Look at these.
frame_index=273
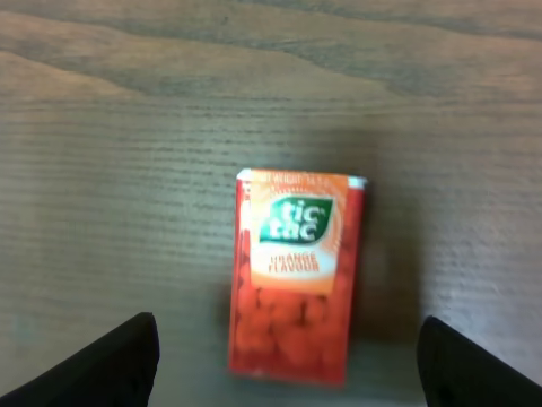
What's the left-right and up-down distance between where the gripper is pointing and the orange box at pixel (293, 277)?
Right 3mm; up 6mm

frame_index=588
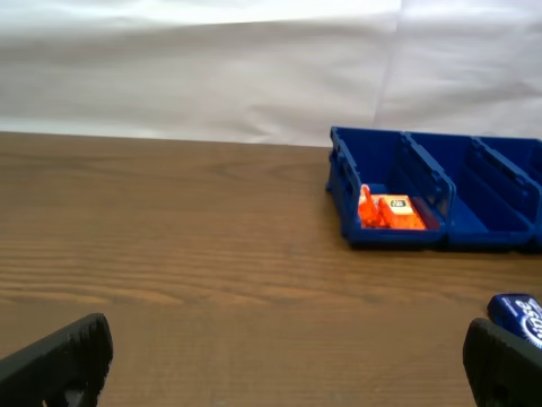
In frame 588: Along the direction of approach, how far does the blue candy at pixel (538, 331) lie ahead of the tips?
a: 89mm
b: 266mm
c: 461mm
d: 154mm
d

